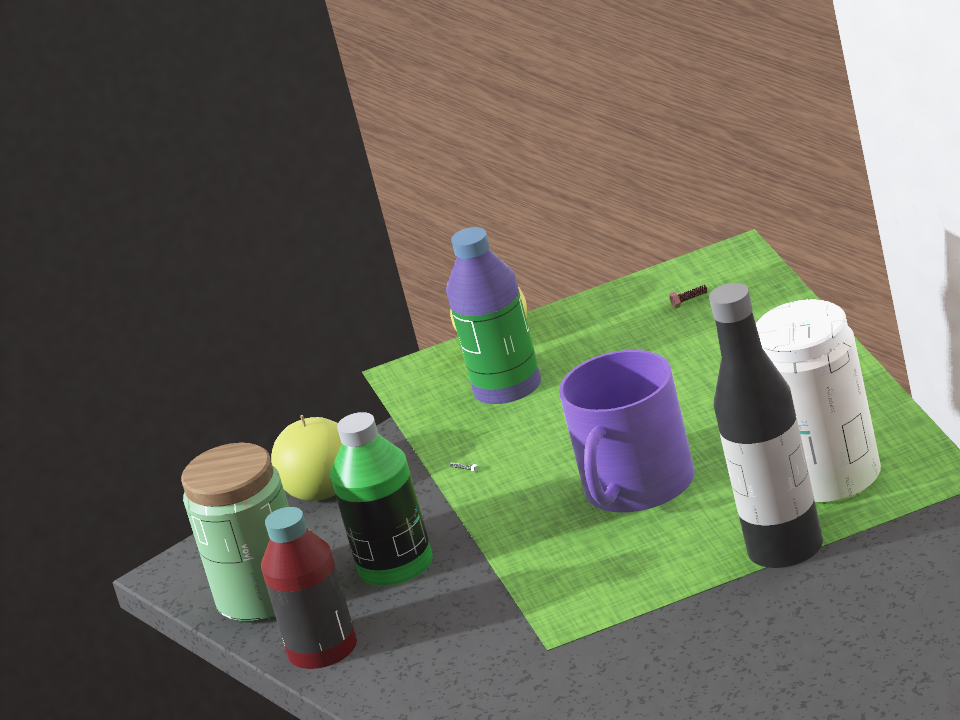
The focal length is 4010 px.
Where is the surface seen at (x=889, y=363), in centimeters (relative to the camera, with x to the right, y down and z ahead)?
(47.8, 0.4, 467.9)

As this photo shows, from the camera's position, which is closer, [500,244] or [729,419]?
[729,419]

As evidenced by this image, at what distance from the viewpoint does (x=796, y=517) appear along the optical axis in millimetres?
3080

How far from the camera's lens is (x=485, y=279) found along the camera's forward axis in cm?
335.7

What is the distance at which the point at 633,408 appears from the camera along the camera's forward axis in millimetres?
3169

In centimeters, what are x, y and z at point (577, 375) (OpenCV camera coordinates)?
(7.9, 1.3, 323.8)

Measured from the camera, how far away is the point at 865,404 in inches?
123.67

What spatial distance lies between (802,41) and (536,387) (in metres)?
2.120

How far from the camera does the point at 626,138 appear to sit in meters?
5.321

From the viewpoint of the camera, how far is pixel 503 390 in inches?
133.92

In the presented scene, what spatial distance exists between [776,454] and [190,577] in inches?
20.83

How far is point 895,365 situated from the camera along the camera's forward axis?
4.672m

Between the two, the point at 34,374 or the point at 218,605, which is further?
the point at 34,374

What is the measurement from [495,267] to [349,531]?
297 mm

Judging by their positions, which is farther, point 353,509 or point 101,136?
point 101,136

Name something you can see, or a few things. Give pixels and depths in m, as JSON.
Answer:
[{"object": "jar", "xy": [824, 395], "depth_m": 3.106}, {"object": "bolt", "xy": [686, 295], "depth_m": 3.480}]

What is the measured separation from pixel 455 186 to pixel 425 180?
5.4 cm

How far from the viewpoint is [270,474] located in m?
3.161
